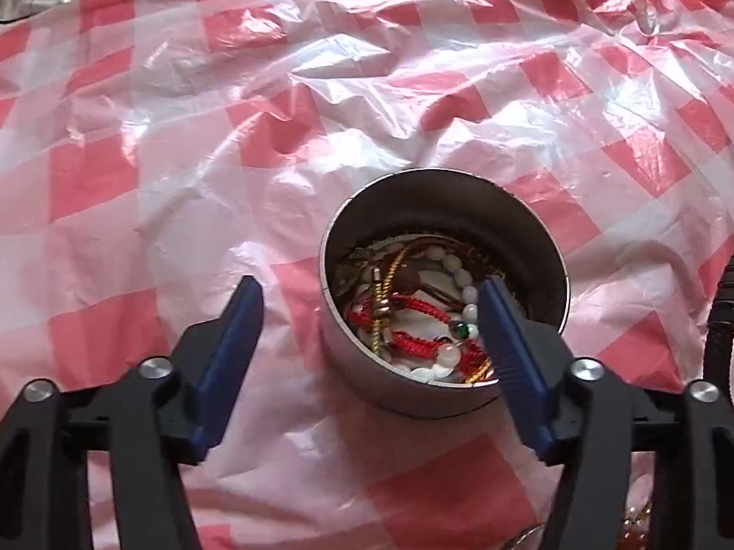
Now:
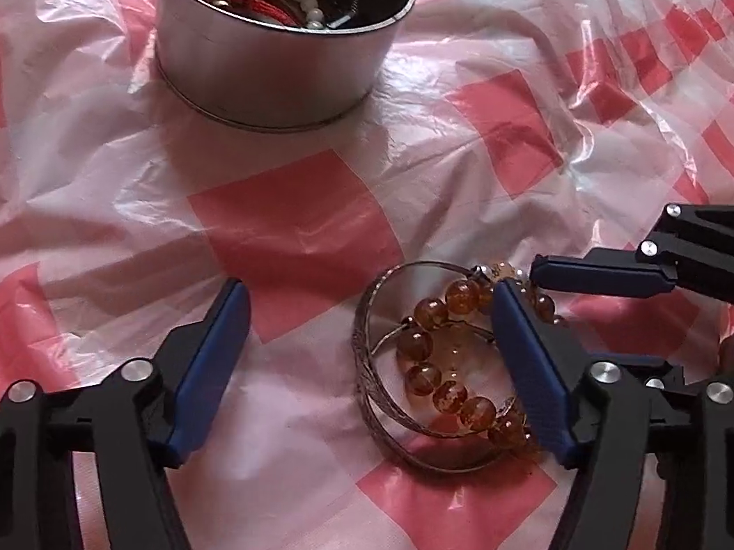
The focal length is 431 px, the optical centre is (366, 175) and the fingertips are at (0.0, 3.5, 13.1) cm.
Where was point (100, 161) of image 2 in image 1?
[284, 453]
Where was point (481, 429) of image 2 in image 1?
out of view
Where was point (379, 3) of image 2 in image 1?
[532, 294]
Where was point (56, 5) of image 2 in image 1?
[216, 291]
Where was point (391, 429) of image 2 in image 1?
out of view
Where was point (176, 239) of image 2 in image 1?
[357, 525]
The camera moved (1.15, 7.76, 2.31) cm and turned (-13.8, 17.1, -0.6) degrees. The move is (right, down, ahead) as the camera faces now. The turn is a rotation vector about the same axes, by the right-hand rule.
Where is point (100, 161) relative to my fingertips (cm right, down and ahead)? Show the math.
Match in image 1: (284, 453)
Lens distortion: too large to triangulate
Depth ≈ 12.3 cm
Right of the camera ≈ -8.8 cm
Down from the camera ≈ -0.5 cm
Offset = (right, down, depth) - fingertips = (-8.8, -0.5, 12.3) - (0.0, 3.5, 13.1) = (-8.8, -4.0, -0.8) cm
Would closing now pinch that exact spot? no
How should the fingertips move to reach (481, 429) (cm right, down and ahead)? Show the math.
Match in image 1: out of view, so can't triangulate
Depth ≈ 12.0 cm
Right of the camera ≈ 3.8 cm
Down from the camera ≈ 8.3 cm
Offset = (right, down, depth) - fingertips = (3.8, 8.3, 12.0) - (0.0, 3.5, 13.1) = (3.8, 4.8, -1.1) cm
Would closing now pinch that exact spot? no
